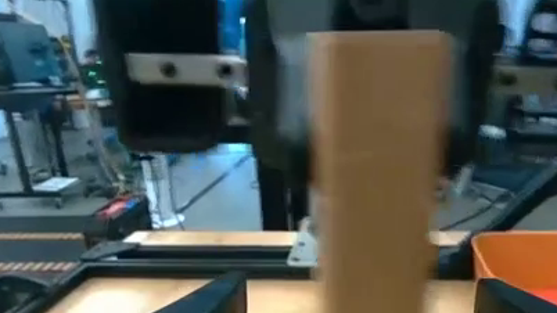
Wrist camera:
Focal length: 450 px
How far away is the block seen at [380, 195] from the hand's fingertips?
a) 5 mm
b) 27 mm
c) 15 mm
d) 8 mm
b

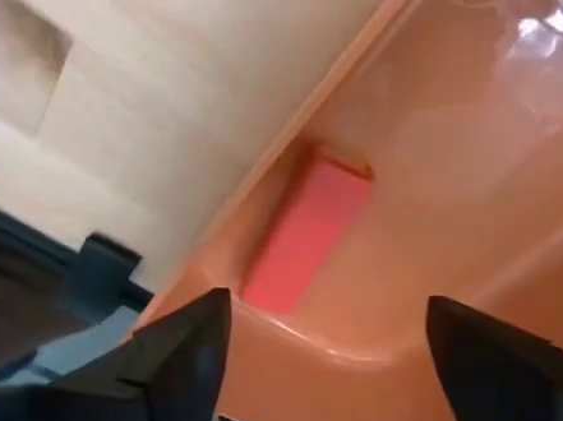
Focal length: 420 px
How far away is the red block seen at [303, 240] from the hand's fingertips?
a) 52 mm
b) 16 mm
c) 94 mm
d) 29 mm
a

